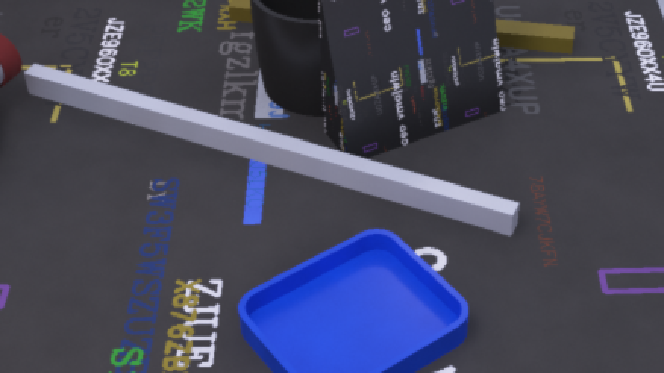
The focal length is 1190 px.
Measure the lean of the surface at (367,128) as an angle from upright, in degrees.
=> 17°
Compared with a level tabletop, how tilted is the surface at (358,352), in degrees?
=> 0°
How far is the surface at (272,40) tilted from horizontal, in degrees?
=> 89°
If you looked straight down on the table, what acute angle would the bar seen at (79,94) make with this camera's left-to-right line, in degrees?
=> 26°
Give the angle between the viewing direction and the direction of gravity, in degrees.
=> 48°
